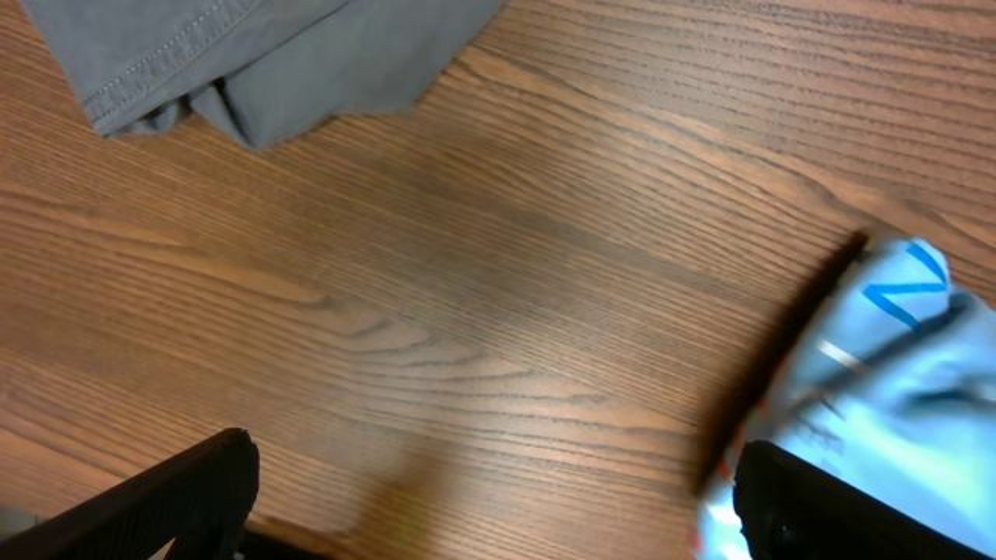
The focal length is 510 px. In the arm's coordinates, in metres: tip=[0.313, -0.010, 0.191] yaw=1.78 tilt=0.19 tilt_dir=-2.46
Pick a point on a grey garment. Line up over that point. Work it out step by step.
Grey garment: at (271, 64)
Spot straight below the gripper: (529, 241)
Offset right in the picture ≈ -0.107 m
Offset up in the picture ≈ 0.085 m
Picture right, in the arm's axes = (cos(yaw), sin(yaw)) = (cos(1.78), sin(1.78)) = (-0.208, 0.978)
Picture up, in the arm's axes = (-sin(yaw), cos(yaw)) = (-0.978, -0.208)
Move = offset right × picture right + offset up × picture up = -0.107 × (-0.208, 0.978) + 0.085 × (-0.978, -0.208) = (-0.061, -0.122) m
New position = tip + move = (0.313, -0.010) + (-0.061, -0.122) = (0.252, -0.132) m
Length of the move = √((-0.061)² + (-0.122)²) = 0.136 m
Already lined up (within 0.02 m)? 0.136 ≥ 0.02, so no
